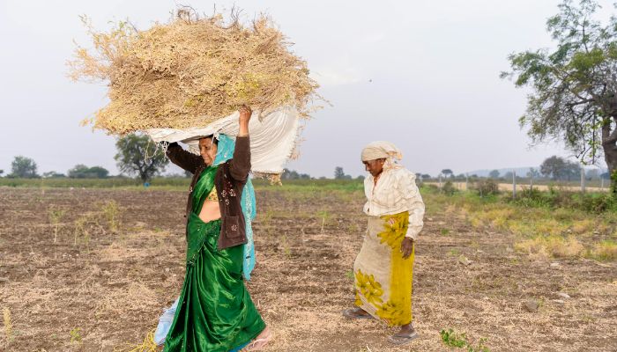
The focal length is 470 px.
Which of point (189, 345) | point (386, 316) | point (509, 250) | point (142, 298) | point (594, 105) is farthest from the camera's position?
point (594, 105)

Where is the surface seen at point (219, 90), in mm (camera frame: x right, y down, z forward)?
(-601, -577, 3150)

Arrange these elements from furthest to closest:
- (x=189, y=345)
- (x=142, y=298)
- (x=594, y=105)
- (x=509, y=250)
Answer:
(x=594, y=105) → (x=509, y=250) → (x=142, y=298) → (x=189, y=345)

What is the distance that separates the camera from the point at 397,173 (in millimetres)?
3754

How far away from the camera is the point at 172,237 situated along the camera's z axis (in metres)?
9.09

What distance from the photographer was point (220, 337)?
297cm

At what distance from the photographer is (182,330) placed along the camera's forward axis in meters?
3.07

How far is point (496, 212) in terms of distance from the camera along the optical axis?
1337cm

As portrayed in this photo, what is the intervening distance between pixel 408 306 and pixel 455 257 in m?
3.69

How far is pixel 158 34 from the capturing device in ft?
10.8

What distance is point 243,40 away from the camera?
11.0 ft

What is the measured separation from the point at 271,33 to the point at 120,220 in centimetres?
939

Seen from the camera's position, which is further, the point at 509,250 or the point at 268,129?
the point at 509,250

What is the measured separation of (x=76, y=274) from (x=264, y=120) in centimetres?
395

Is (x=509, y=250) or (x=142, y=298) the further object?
(x=509, y=250)

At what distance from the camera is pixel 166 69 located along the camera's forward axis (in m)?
3.23

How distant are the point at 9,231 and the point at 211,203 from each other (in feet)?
28.8

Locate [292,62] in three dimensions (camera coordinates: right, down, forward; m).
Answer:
(-0.12, -0.83, 3.42)

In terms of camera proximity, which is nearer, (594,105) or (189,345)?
(189,345)

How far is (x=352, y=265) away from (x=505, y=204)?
487 inches

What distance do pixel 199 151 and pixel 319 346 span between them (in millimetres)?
1743

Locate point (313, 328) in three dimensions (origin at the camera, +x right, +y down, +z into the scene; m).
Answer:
(0.04, 1.29, 3.96)

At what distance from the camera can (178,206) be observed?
1755cm
